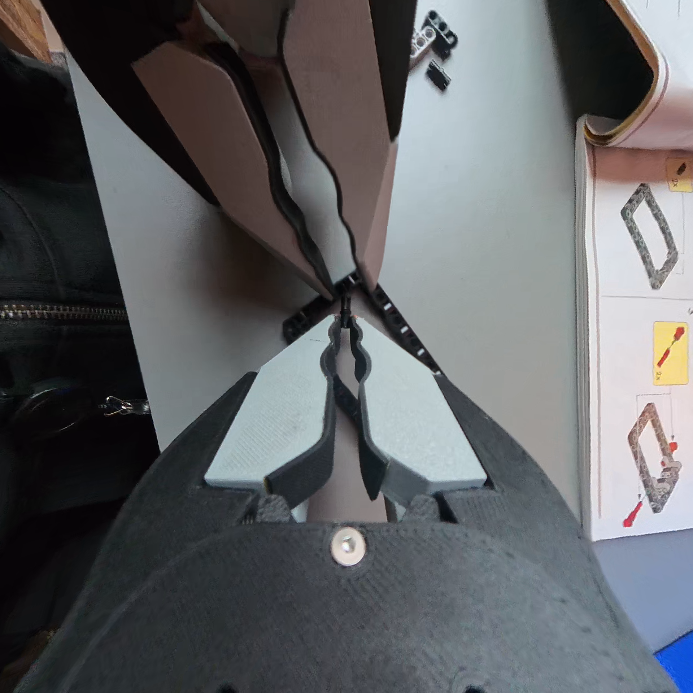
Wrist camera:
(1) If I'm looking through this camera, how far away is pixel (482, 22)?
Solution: approx. 181 mm
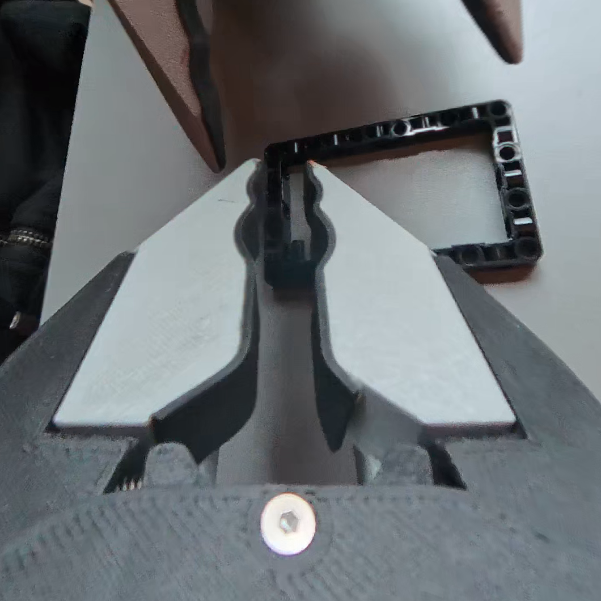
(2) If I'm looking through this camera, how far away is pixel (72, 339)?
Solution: approx. 77 mm
